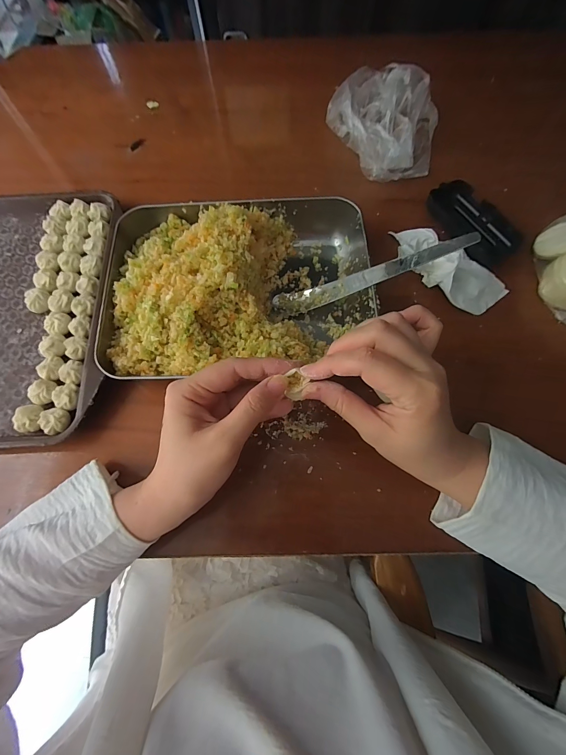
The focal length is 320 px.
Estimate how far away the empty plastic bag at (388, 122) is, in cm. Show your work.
Edges: (390, 63), (390, 181)
Real span across the line of sight ~ 15.0 cm
Apparent span = 181 - 63 = 118 px
Depth = focal length * real span / apparent span = 320 * 15.0 / 118 = 40.7 cm
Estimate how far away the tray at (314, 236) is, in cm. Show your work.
Edges: (99, 312), (377, 294)
Real span across the line of sight ~ 27.8 cm
Apparent span = sqrt((377 - 99)**2 + (312 - 294)**2) = 279 px
Depth = focal length * real span / apparent span = 320 * 27.8 / 279 = 31.9 cm
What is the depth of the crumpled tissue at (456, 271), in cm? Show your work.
Edges: (391, 232), (495, 304)
Real span across the line of sight ~ 13.5 cm
Apparent span = sqrt((495 - 391)**2 + (304 - 232)**2) = 126 px
Depth = focal length * real span / apparent span = 320 * 13.5 / 126 = 34.3 cm
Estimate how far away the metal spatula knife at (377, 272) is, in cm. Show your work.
Edges: (274, 309), (477, 243)
Real span across the line of sight ~ 20.2 cm
Apparent span = sqrt((477 - 274)**2 + (309 - 243)**2) = 213 px
Depth = focal length * real span / apparent span = 320 * 20.2 / 213 = 30.3 cm
